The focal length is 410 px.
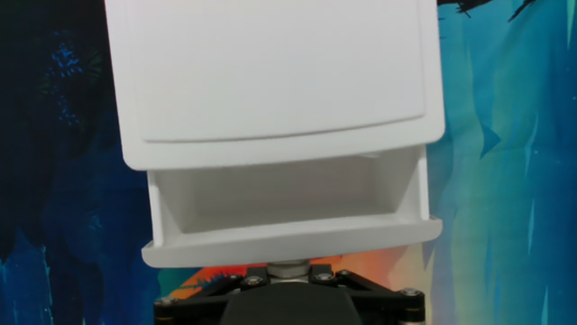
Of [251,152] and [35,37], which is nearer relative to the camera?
[251,152]

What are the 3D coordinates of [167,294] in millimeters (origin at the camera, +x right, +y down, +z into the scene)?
(-122, 124, 400)

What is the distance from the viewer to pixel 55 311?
39.6 cm

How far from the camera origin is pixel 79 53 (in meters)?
0.39

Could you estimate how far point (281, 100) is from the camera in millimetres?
197

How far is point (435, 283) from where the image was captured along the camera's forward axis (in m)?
0.41

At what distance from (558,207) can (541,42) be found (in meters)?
0.17

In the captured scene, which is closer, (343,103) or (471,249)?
(343,103)

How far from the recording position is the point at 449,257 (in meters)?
0.41

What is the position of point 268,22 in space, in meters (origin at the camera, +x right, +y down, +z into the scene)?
(-0.011, -0.070, 0.195)

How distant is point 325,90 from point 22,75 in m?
0.33

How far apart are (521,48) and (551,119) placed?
7.7cm

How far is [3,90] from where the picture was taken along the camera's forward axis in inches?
15.17

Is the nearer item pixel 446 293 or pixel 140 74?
pixel 140 74

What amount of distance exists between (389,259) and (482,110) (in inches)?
6.86

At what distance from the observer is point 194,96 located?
0.20 metres

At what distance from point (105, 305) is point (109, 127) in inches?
6.79

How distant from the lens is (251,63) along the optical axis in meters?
0.20

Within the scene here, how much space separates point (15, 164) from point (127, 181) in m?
0.11

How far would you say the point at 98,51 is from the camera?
389 millimetres

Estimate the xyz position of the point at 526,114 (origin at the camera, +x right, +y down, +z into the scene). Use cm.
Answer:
(23.3, -5.4, 40.6)
